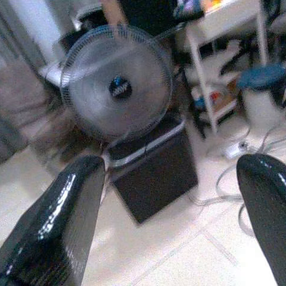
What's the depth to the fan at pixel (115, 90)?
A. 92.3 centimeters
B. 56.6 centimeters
A.
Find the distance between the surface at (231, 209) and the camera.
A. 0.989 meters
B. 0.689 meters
A.
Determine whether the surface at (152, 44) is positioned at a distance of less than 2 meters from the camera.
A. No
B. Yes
B.
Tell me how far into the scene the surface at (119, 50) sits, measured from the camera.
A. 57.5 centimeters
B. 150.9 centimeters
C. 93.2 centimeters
C.
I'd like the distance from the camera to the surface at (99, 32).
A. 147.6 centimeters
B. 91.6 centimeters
B.
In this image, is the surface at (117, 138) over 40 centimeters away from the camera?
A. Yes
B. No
A.
